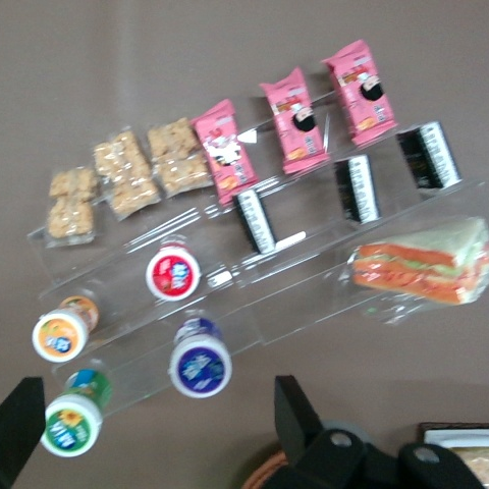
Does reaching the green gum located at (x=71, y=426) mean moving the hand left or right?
left
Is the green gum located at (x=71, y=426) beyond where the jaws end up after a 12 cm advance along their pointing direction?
yes
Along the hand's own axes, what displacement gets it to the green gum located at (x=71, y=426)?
left: 10.0 cm; down: 14.3 cm; forward: 19.4 cm
